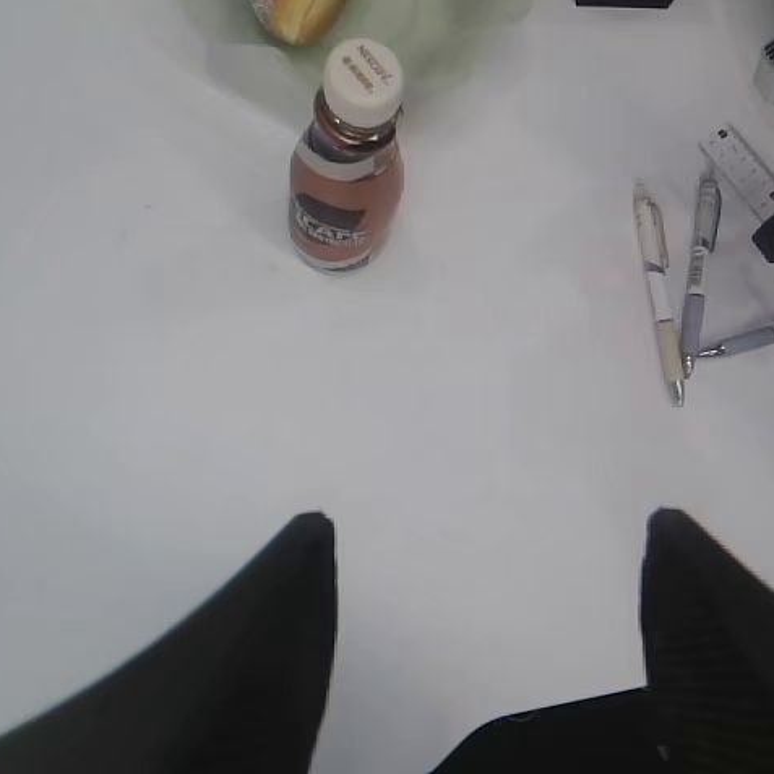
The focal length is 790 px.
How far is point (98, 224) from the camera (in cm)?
44.3
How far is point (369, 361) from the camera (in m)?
0.461
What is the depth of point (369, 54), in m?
0.321
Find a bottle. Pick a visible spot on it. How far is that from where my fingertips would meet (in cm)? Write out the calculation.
Where the fingertips would meet: at (493, 567), depth ≈ 12.0 cm
Bottle: at (348, 166), depth ≈ 36.0 cm
Forward = object depth - fingertip depth = 36.0 - 12.0 = 24.0 cm
Right of the fingertips ≈ -6.1 cm
Down from the fingertips ≈ -11.8 cm
Total distance = √(forward² + right² + down²) = √(24.0² + (-6.1)² + (-11.8)²) = 27.4 cm
